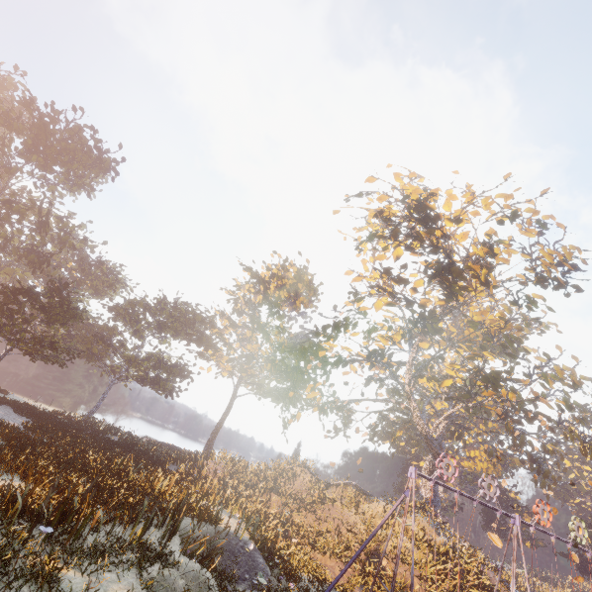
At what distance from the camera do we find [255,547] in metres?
14.0

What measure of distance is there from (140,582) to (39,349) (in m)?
24.0

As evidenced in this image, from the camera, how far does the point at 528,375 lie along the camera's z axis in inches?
910

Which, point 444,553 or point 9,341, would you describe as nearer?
point 444,553

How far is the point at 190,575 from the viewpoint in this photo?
28.7 ft

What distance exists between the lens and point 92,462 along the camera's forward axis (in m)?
14.5

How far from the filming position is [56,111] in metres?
33.5

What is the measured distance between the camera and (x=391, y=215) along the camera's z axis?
21.6m

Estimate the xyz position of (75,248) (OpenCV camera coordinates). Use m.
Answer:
(-24.21, -5.13, 35.21)

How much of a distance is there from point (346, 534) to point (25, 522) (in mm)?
20236

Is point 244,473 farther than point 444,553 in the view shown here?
Yes

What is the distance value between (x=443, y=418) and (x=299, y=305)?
27.5 meters

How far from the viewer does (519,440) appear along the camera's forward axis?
108ft

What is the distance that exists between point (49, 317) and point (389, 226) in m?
24.6

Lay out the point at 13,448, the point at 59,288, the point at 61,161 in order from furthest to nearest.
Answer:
the point at 61,161, the point at 59,288, the point at 13,448

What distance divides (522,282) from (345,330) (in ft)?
41.3

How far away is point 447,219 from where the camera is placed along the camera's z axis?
23561 millimetres

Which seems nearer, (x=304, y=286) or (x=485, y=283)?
(x=485, y=283)

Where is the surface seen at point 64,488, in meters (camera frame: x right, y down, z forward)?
(-7.46, 6.24, 10.18)

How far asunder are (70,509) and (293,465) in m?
22.0

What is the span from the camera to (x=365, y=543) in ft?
37.8

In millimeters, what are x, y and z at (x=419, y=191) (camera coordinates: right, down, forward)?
(7406, -6224, 19024)

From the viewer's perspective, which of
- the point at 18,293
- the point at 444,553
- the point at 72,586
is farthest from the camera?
the point at 18,293
